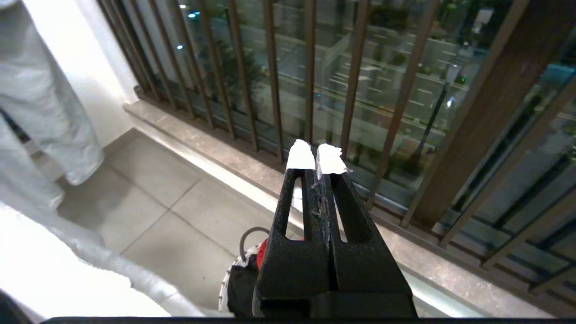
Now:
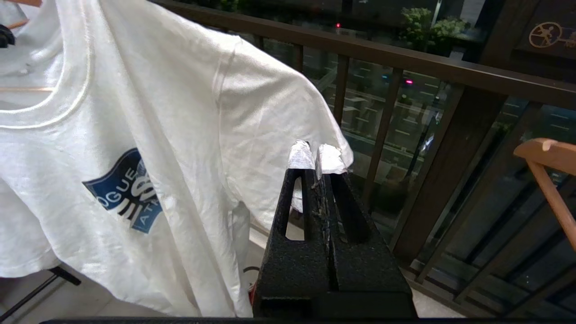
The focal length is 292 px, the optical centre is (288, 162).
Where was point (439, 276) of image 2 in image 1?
[464, 242]
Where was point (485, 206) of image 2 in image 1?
[528, 161]
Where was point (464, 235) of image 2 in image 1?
[498, 195]
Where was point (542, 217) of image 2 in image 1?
out of view
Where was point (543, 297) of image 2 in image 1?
out of view
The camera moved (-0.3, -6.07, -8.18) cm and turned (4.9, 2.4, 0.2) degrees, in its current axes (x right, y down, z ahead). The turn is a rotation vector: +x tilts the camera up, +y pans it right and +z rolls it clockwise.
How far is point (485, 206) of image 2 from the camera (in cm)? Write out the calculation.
Same point in image 1: (528, 161)
Lens distortion: small
Corrected for the turn = (528, 161) rotated by (-4.9, -2.4, -0.2) degrees = (509, 185)
Shift in x = 509 - 485 = 24 px
Pixels from centre = 509 - 288 = 221 px
Depth = (focal length · move right - pixels from centre · move ahead) / shift = (292 · (-0.3) - 221 · (-8.18)) / 24 = (-87.6 - (-1807.78)) / 24 = 1720.18 / 24 = 71.7 cm
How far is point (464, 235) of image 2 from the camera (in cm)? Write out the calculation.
Same point in image 1: (498, 195)
Lens distortion: small
Corrected for the turn = (498, 195) rotated by (-4.9, -2.4, -0.2) degrees = (483, 219)
Shift in x = 483 - 464 = 19 px
Pixels from centre = 483 - 288 = 195 px
Depth = (focal length · move right - pixels from centre · move ahead) / shift = (292 · (-0.3) - 195 · (-8.18)) / 19 = (-87.6 - (-1595.1)) / 19 = 1507.5 / 19 = 79.3 cm
